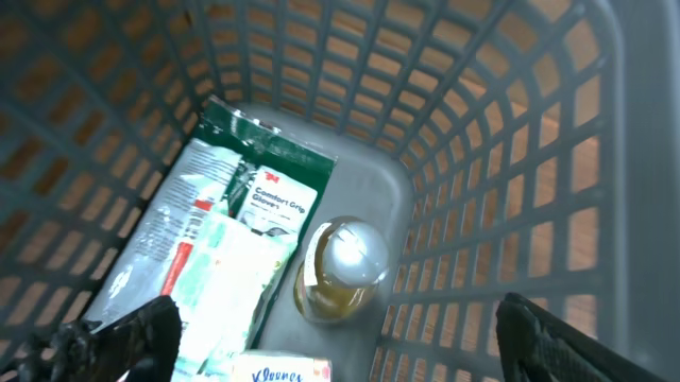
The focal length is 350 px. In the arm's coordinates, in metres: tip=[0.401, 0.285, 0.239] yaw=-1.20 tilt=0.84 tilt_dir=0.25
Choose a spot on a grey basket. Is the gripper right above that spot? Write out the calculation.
Grey basket: at (494, 102)
Where the gripper would land: (303, 324)
Gap right in the image ≈ 0.116 m
Gap up in the image ≈ 0.141 m
Image right, in the arm's axes = (cos(yaw), sin(yaw)) = (cos(-1.20), sin(-1.20)) = (0.362, -0.932)
Image up, in the arm's axes = (-sin(yaw), cos(yaw)) = (0.932, 0.362)
Move = gap right × image right + gap up × image up = 0.116 × (0.362, -0.932) + 0.141 × (0.932, 0.362) = (0.173, -0.057) m
New position = tip + move = (0.401, 0.285) + (0.173, -0.057) = (0.574, 0.228) m
Length of the move = √(0.173² + (-0.057)²) = 0.182 m
Lined up (within 0.02 m)? 0.182 ≥ 0.02, so no
